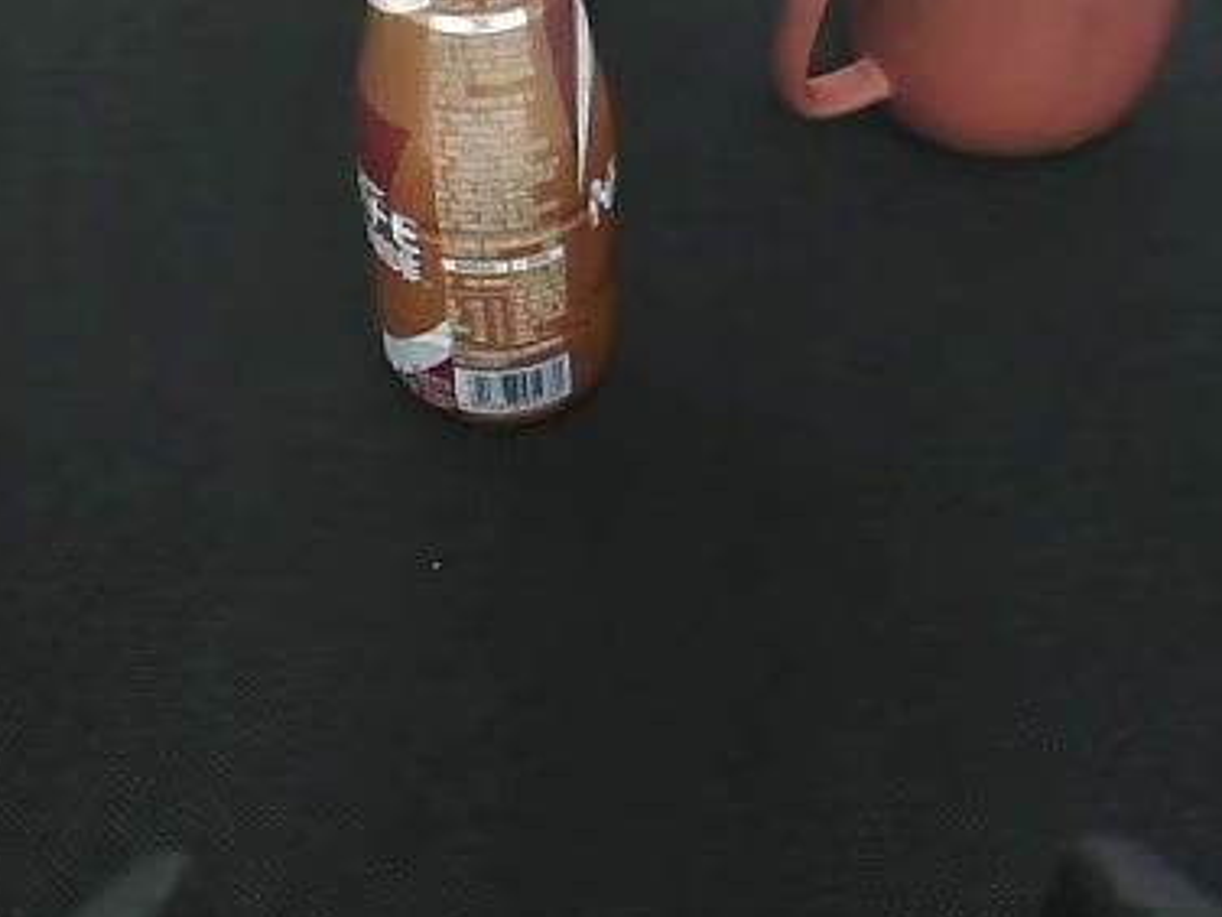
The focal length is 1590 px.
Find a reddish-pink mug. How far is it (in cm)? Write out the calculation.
Position in the image: (1015, 27)
Endpoints: (778, 37), (1168, 37)
Apparent size = 1168 - 778 = 390 px
Actual size: about 10.2 cm
Depth = focal length * actual size / apparent size = 1590 * 10.2 / 390 = 41.6 cm
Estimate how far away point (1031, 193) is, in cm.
41.7
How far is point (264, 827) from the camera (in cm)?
30.7
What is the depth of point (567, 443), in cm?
36.6
